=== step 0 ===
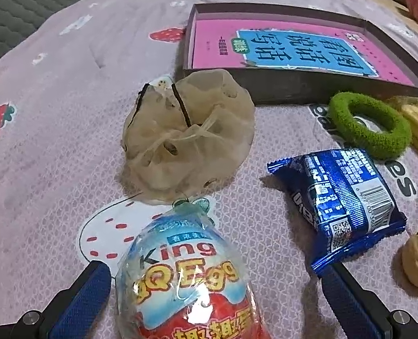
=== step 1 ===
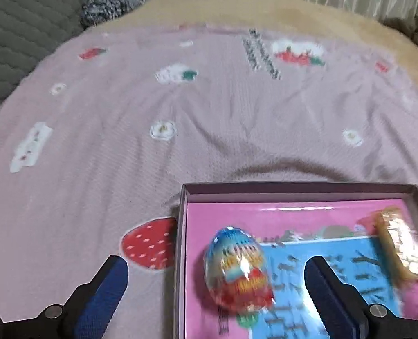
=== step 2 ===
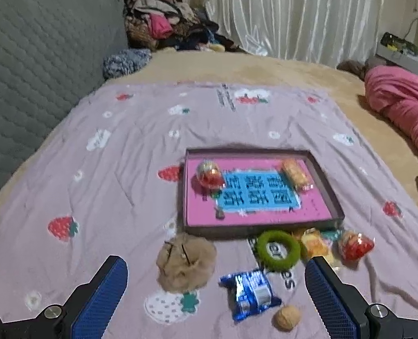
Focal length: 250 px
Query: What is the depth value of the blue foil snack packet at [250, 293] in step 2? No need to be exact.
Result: 12in
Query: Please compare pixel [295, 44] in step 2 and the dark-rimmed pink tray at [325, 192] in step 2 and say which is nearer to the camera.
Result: the dark-rimmed pink tray at [325, 192] in step 2
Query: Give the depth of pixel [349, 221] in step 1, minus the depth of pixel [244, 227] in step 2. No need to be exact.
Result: -6in
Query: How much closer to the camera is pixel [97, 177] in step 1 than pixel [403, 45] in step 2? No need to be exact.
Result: 74in
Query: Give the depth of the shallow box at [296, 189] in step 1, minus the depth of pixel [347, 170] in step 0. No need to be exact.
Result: 5in
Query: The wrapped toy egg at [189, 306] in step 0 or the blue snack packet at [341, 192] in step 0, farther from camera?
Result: the blue snack packet
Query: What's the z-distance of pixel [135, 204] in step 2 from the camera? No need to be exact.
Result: 18in
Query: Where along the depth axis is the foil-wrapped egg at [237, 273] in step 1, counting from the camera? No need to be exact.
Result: 7in
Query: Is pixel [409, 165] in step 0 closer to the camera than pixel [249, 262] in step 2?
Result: yes
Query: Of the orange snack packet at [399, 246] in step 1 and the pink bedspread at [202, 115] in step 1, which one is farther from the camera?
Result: the pink bedspread
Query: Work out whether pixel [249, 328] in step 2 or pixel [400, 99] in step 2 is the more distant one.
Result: pixel [400, 99] in step 2
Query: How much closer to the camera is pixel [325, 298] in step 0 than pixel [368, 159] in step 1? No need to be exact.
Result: 8in
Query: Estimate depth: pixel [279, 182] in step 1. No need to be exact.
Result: 10in
